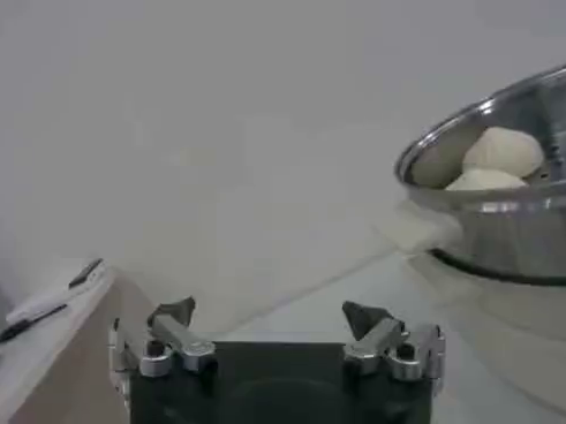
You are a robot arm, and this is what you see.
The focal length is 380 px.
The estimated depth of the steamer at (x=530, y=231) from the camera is 25.7cm.
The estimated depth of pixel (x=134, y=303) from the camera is 70.6cm.
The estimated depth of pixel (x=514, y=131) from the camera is 42.9cm.
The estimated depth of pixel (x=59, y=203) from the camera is 66.4cm.
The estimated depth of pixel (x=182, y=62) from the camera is 61.1cm.
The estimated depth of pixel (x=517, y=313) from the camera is 30.9cm.
